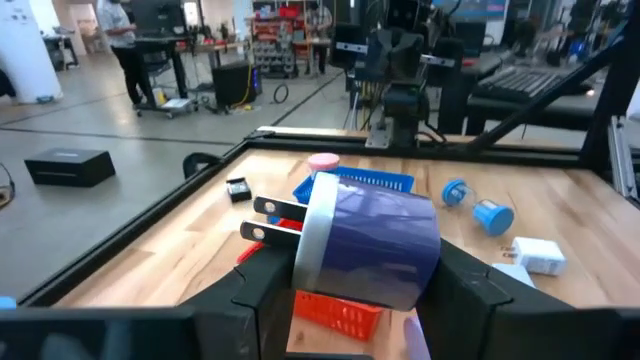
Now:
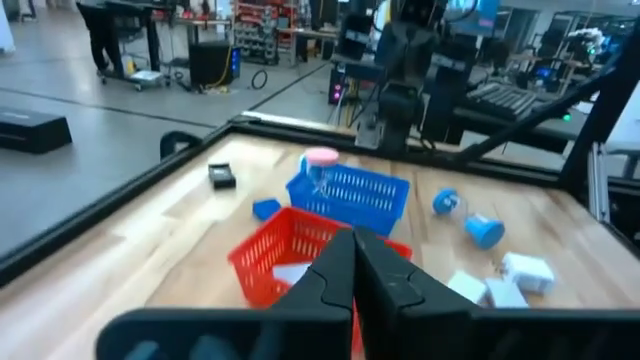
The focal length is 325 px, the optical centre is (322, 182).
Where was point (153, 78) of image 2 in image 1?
[182, 105]
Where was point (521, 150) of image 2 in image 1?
[542, 132]
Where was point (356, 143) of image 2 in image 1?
[366, 145]
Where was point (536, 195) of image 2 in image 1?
[555, 177]
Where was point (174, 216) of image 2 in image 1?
[196, 230]
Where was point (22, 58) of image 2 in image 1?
[69, 102]
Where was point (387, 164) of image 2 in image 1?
[398, 162]
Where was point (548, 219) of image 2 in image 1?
[567, 200]
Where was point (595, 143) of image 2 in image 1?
[614, 117]
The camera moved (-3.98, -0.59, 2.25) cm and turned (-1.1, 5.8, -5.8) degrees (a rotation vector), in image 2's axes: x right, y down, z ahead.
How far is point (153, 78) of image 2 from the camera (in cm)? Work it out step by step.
In image 1: (182, 105)
Lens distortion: small
Corrected for the turn = (182, 105) rotated by (1.1, -5.8, 5.8) degrees = (150, 78)
Disparity in x = 150 - 153 = -3 px, too small to triangulate
Estimated depth: about 401.6 cm
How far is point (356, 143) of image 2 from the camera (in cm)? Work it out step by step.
In image 1: (366, 145)
Lens distortion: small
Corrected for the turn = (366, 145) rotated by (1.1, -5.8, 5.8) degrees = (337, 142)
Disparity in x = 337 - 356 = -19 px
Pixels from centre = 337 - 322 = 15 px
Depth = (focal length * move right - pixels from centre * move ahead) / disparity = (325 * (-3.98) - 15 * 2.25) / (-19) = (-1293.5 - 33.75) / (-19) = -1327.25 / (-19) = 69.9 cm
